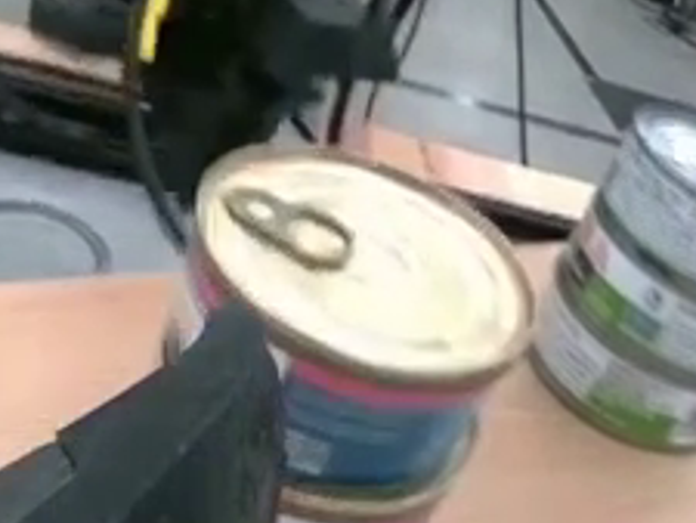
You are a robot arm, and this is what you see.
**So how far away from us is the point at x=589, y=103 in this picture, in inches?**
approx. 134.2 inches

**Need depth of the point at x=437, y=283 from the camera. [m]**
approx. 0.237 metres

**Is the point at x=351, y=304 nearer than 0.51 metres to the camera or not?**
yes

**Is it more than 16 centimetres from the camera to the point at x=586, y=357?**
yes

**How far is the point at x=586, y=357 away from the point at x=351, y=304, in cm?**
approx. 15.7 centimetres

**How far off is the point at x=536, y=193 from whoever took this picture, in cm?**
approx. 82.1 centimetres

